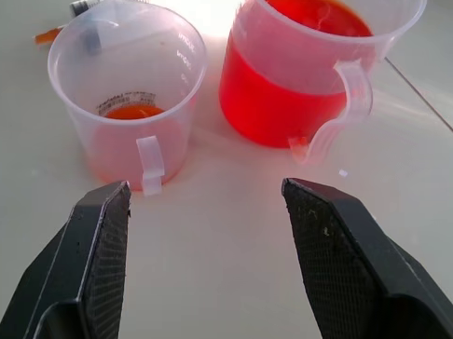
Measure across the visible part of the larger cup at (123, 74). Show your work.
Real span ≈ 10.5 cm
Opposite edges: (100, 177), (140, 2)
Span in the image = √((140 - 100)² + (177 - 2)²) = 180 px
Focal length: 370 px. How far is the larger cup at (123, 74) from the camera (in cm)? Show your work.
Distance from the camera = focal length · real span / span in the image = 370 · 10.5 / 180 = 21.6 cm
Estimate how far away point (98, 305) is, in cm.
6.6
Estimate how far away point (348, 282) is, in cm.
6.6
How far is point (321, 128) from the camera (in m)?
0.20
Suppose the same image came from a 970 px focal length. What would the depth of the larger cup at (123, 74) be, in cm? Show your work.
Distance from the camera = focal length · real span / span in the image = 970 · 10.5 / 180 = 56.6 cm
